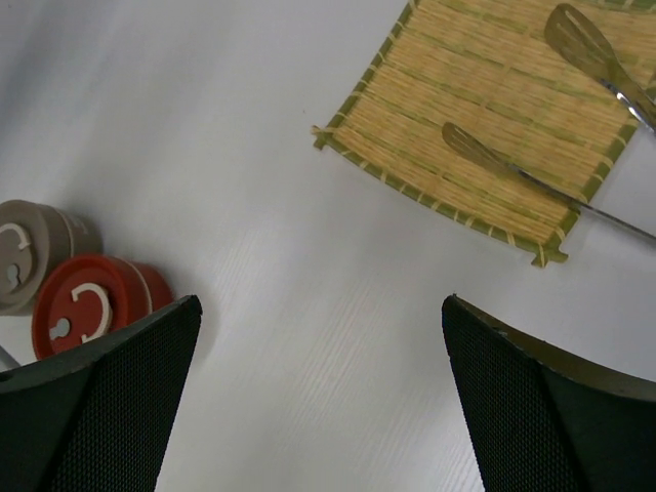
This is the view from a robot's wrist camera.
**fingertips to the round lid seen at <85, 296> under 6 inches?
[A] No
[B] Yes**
A

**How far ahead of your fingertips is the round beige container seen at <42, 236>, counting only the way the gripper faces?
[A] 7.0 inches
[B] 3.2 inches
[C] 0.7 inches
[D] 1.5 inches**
A

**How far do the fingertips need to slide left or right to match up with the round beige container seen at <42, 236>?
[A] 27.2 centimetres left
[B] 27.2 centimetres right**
A

